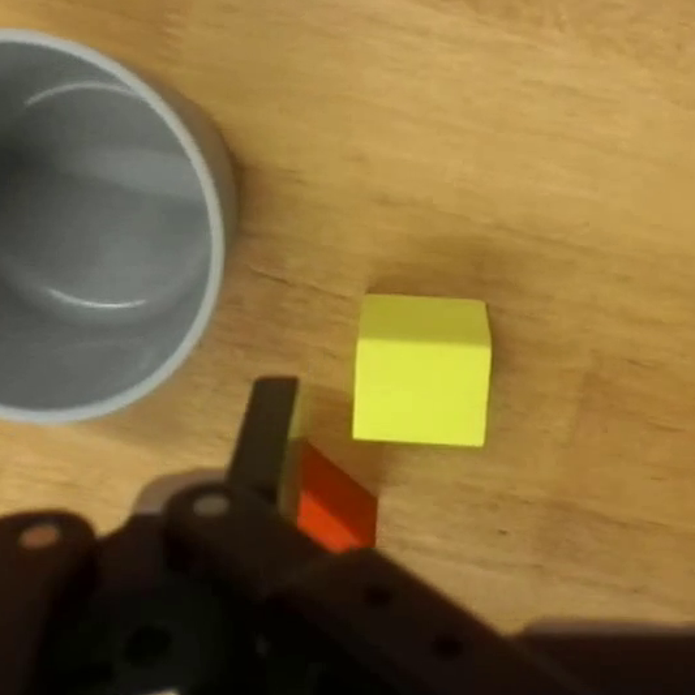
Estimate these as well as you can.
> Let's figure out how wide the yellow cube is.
3.5 cm.
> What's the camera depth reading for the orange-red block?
25.8 cm.
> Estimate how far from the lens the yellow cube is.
23.9 cm.
